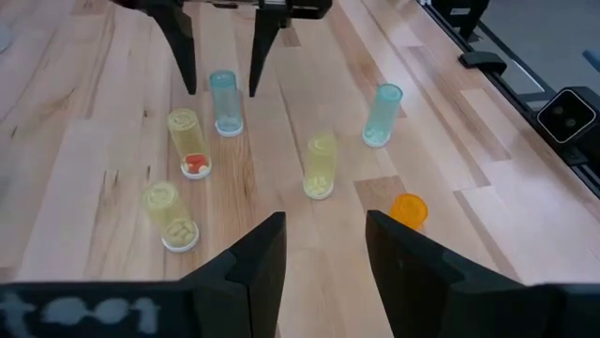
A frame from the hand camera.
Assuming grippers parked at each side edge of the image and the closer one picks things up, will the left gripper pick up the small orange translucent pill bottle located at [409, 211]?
no
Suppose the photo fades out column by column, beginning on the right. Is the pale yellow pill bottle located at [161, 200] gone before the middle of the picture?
no
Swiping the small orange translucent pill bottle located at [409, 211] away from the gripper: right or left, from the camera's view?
right
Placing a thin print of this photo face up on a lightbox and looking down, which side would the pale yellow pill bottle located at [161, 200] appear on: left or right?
left
